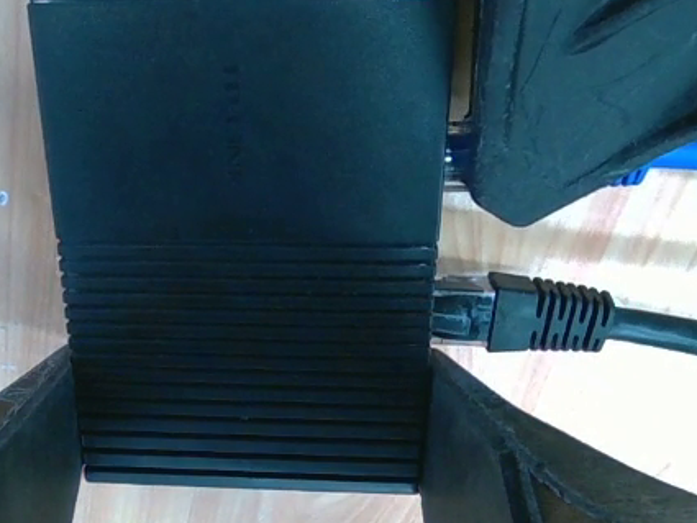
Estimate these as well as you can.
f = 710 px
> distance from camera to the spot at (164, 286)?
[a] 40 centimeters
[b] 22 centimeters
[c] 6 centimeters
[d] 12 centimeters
[d] 12 centimeters
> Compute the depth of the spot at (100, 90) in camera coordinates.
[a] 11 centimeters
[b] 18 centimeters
[a] 11 centimeters
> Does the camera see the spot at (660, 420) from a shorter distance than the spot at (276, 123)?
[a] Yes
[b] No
[b] No
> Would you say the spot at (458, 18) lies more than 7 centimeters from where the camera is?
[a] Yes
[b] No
[a] Yes
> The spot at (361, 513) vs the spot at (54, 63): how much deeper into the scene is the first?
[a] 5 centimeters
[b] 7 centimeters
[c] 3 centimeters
[b] 7 centimeters
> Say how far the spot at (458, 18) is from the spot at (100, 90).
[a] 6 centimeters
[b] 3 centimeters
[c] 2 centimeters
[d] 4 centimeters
[a] 6 centimeters
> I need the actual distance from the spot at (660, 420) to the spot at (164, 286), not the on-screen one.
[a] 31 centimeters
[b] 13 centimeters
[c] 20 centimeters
[b] 13 centimeters
